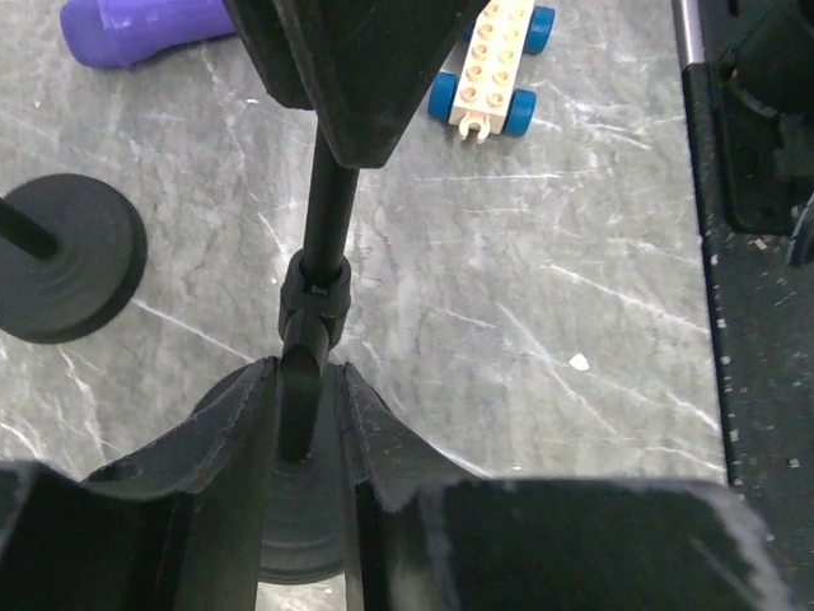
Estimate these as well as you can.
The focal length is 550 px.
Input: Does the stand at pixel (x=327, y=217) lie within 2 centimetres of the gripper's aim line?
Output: No
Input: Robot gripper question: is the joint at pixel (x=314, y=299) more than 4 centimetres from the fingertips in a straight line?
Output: No
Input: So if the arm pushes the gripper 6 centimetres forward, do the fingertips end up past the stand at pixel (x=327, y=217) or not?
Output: Yes
